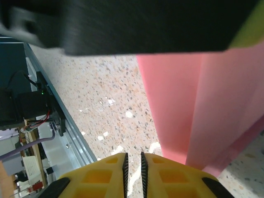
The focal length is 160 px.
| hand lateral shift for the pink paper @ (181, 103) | right: 30 millimeters |
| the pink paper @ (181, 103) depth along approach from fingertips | 24 millimeters |
